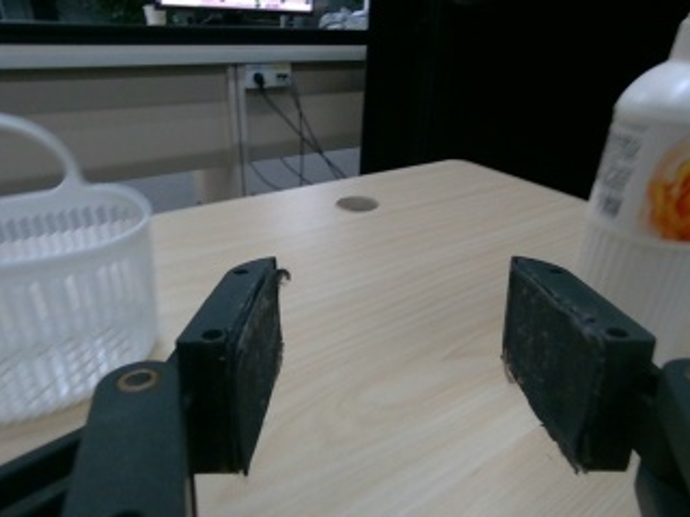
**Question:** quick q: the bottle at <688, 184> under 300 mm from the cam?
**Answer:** yes

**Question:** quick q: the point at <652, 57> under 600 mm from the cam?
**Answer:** no

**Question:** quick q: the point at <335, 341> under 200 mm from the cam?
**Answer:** no

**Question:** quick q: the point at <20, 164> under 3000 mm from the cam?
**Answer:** yes

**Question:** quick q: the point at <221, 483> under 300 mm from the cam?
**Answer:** yes

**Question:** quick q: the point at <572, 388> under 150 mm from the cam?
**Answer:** yes

